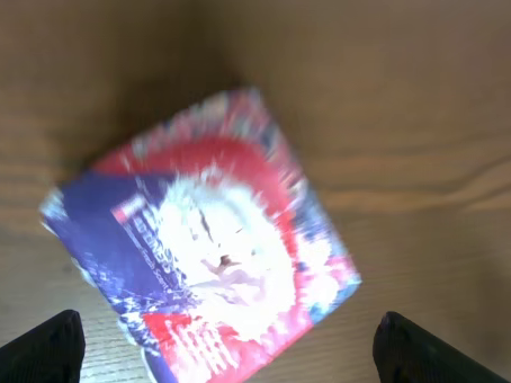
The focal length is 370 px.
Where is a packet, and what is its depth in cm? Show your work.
Location: (200, 259)
Endpoints: (137, 137), (280, 353)
Size in the image = √((280 − 137)² + (353 − 137)²) = 259 px
Actual size ≈ 12.3 cm
Distance = focal length × actual size ÷ size in the image = 370 × 12.3 ÷ 259 = 17.6 cm
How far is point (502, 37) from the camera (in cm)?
28.5
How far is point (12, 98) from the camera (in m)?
0.20
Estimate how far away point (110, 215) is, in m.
0.16
